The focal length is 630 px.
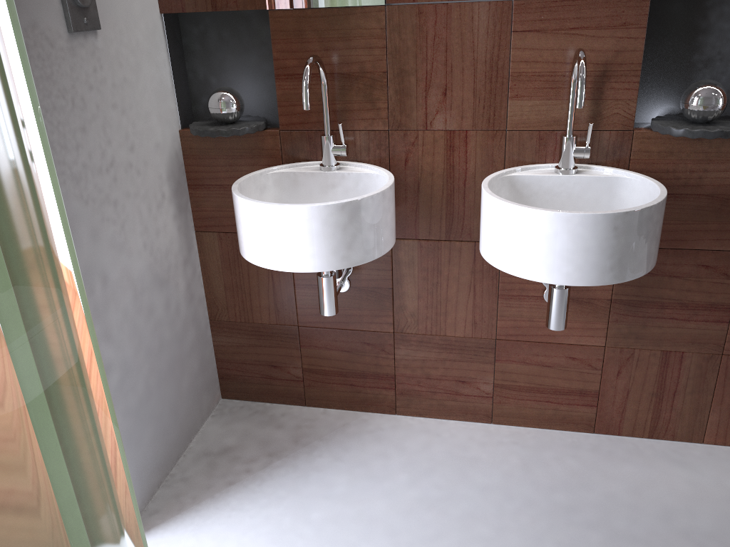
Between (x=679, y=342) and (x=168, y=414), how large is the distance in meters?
1.51

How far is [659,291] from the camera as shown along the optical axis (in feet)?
5.78

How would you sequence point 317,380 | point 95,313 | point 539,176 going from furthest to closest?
point 317,380 > point 539,176 > point 95,313

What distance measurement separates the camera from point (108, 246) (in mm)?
1559

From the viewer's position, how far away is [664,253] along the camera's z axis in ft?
5.63

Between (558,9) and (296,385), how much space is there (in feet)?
4.56

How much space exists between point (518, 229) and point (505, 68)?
48 cm

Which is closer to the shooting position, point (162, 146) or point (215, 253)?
point (162, 146)

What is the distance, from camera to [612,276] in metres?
1.36

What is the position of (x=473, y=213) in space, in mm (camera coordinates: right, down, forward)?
(304, -170, 1782)

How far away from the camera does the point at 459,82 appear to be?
5.40ft

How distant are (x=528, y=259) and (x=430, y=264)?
51cm

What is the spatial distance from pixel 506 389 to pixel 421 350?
294mm

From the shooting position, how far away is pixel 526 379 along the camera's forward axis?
1.97 m

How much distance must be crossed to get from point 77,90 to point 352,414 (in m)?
1.29

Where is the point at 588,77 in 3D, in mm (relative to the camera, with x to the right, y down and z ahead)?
(558, -490, 1578)

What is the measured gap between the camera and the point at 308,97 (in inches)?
59.7

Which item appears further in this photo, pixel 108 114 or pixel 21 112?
pixel 108 114

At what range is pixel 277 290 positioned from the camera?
2.02 meters

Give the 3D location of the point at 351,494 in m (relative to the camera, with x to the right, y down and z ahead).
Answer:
(-0.04, 0.63, 1.80)

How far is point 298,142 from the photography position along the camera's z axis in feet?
5.92

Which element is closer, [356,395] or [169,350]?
[169,350]

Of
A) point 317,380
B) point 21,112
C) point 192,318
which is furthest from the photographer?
point 317,380
